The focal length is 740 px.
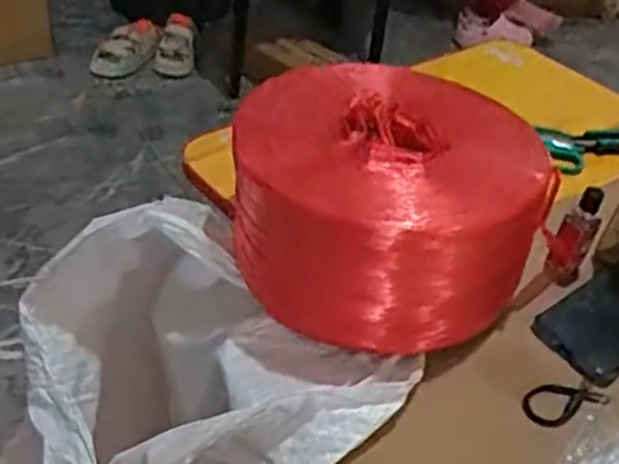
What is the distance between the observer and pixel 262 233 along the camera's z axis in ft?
1.942

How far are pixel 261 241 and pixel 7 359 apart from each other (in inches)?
37.33

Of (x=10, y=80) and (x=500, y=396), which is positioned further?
(x=10, y=80)

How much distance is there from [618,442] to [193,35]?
5.875 feet

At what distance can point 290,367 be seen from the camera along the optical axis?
1.950 feet

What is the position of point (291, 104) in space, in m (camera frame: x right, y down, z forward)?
(-0.016, -0.112, 0.650)

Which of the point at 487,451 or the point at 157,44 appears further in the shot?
the point at 157,44

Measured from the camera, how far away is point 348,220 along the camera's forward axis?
52.9cm

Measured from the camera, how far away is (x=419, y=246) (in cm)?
54.0

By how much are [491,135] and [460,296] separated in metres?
0.151

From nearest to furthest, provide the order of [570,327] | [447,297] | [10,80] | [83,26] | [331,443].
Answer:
[331,443]
[447,297]
[570,327]
[10,80]
[83,26]

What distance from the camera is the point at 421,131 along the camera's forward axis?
64.1cm

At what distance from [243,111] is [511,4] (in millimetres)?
2330

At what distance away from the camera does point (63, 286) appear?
0.666 meters

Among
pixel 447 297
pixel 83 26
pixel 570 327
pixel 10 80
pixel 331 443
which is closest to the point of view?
pixel 331 443

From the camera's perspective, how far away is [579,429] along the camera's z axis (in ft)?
1.850

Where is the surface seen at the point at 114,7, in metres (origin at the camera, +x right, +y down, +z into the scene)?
(-0.616, -0.710, 2.332)

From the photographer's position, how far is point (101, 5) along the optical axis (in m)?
2.276

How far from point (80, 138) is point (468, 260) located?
141.3 cm

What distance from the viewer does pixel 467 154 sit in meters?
0.599

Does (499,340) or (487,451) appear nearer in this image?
(487,451)

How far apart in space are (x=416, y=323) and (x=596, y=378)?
164mm

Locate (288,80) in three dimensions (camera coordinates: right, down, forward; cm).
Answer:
(-1.9, -13.9, 68.3)
